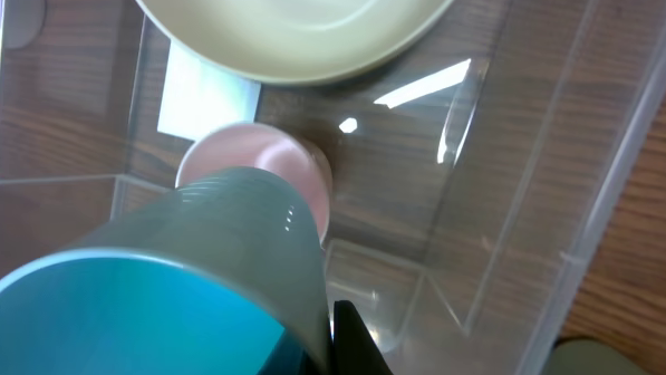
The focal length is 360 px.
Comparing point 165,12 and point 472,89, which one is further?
point 472,89

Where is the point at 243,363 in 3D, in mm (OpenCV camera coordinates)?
(-29, 58, 118)

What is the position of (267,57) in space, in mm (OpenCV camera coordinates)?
(-34, -68, 188)

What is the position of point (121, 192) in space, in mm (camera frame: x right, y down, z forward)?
(-167, 4, 279)

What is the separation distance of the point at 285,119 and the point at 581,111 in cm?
17.7

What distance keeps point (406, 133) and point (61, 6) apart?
27.3 cm

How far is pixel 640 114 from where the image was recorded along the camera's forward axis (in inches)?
4.33

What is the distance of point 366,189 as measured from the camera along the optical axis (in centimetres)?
25.7

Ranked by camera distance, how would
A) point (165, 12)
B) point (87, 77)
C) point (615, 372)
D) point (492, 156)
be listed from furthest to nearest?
1. point (87, 77)
2. point (615, 372)
3. point (492, 156)
4. point (165, 12)

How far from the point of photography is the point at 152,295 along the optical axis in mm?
118

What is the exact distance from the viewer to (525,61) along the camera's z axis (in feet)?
0.657

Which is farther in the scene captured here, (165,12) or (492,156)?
(492,156)

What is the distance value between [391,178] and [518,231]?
0.374ft

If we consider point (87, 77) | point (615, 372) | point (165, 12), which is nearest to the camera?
point (165, 12)

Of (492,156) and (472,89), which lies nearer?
(492,156)

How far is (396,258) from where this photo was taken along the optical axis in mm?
263

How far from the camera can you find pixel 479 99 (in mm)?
238

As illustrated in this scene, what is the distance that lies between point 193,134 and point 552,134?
0.735 ft

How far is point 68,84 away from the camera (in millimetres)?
274

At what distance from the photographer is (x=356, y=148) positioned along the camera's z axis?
25.3 cm

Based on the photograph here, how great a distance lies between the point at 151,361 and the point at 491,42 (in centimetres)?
24.7

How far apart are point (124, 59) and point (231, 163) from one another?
17.1cm

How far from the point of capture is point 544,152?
0.474ft
